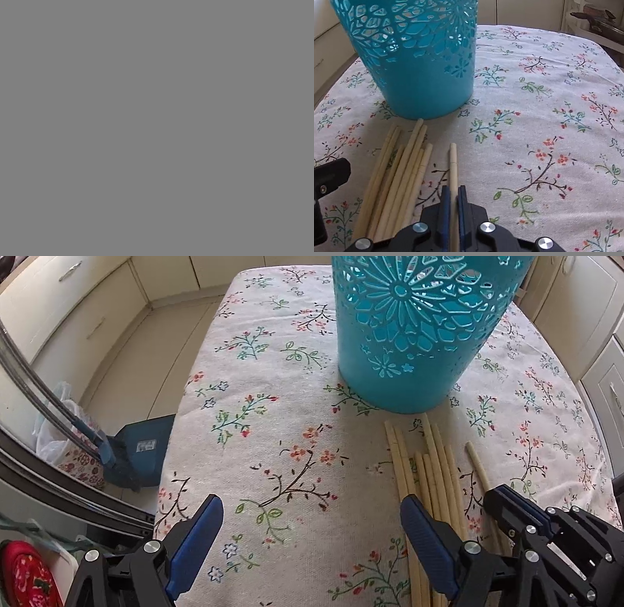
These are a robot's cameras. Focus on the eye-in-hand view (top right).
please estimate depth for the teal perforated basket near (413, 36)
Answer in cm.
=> 10.8 cm from the camera.
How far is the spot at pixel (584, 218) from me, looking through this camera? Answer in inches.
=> Approximately 4.1 in.
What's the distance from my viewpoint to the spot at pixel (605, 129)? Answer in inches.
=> Somewhere near 6.1 in.
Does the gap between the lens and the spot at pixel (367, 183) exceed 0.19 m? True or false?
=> False.
